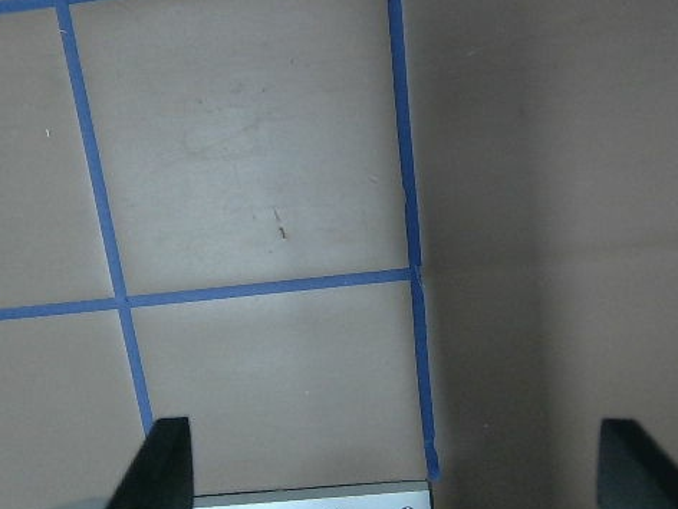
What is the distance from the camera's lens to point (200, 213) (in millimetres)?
533

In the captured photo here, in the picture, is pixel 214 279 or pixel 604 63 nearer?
pixel 604 63

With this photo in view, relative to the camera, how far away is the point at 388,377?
0.57 metres

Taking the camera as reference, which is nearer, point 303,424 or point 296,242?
point 296,242

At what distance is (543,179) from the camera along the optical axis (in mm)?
518

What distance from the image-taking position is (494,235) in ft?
1.75

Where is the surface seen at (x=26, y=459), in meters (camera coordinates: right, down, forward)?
(-0.282, 0.185, 0.607)

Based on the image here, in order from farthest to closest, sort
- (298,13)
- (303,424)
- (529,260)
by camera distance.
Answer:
1. (303,424)
2. (529,260)
3. (298,13)

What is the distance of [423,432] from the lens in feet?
1.93

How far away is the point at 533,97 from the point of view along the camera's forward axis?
19.62 inches

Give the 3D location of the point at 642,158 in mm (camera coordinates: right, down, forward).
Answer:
(233, -73, 510)

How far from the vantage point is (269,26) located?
0.49 metres

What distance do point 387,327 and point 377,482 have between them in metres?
0.15

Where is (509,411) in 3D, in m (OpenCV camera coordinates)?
(0.146, 0.135, 0.581)

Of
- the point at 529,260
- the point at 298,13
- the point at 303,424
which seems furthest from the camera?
the point at 303,424

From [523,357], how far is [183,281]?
0.29 meters

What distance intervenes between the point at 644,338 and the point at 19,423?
54.3 cm

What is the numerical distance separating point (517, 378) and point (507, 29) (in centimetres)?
28.6

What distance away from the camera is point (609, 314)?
550 mm

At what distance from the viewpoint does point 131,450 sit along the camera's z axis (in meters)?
0.60

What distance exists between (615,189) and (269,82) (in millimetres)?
280

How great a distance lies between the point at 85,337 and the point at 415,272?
286 millimetres
